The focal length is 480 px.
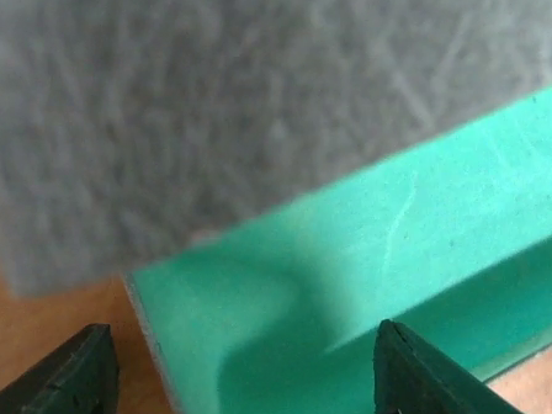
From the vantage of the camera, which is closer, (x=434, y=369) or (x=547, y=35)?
(x=434, y=369)

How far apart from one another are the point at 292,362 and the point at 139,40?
0.247 ft

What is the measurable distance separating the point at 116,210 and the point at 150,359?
0.106 ft

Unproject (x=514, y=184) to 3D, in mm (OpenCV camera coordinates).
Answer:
(59, -6, 124)

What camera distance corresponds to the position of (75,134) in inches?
3.69

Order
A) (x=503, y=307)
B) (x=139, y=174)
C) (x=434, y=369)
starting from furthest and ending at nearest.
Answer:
(x=503, y=307) > (x=139, y=174) > (x=434, y=369)

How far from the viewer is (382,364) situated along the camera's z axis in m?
0.097

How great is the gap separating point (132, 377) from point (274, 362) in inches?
1.17

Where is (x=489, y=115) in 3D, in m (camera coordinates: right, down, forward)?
(0.053, -0.023, 0.122)

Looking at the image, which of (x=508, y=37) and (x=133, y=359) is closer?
(x=133, y=359)

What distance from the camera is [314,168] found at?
107mm

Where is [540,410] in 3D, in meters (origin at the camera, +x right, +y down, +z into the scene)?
(0.065, 0.050, 0.126)

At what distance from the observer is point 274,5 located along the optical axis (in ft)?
0.345

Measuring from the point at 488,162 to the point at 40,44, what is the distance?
0.348ft

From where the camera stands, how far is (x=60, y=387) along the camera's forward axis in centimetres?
7.0

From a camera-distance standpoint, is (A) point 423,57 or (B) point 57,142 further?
(A) point 423,57

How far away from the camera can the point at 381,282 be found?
0.112 m

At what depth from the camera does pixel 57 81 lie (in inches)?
3.64

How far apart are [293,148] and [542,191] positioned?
0.067m

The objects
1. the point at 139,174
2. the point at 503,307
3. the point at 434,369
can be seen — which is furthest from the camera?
the point at 503,307

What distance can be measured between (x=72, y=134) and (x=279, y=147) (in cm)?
4.3

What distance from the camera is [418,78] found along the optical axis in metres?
0.116

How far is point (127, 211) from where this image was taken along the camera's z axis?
0.097m
